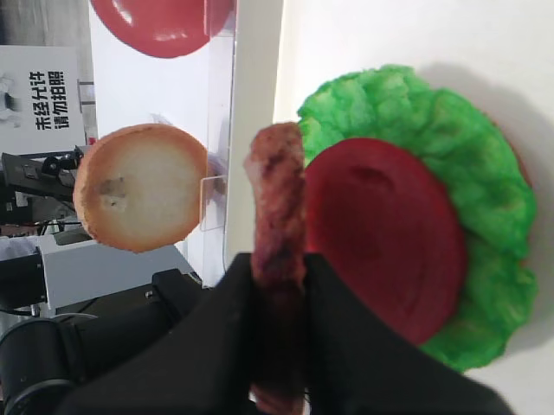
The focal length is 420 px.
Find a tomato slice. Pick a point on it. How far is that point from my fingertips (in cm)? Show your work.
Where the fingertips would meet: at (277, 280), depth: about 12.2 cm
Tomato slice: at (381, 233), depth: about 15.0 cm
Ahead = object depth - fingertip depth = 15.0 - 12.2 = 2.8 cm
Right of the fingertips: about 3.7 cm
Down from the fingertips: about -1.1 cm
Total distance = sqrt(ahead^2 + right^2 + down^2) = sqrt(2.8^2 + 3.7^2 + (-1.1)^2) = 4.8 cm
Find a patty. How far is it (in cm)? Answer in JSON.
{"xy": [277, 194], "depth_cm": 10.1}
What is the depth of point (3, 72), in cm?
266.4
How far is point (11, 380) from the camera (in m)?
0.376
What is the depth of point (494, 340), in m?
0.128
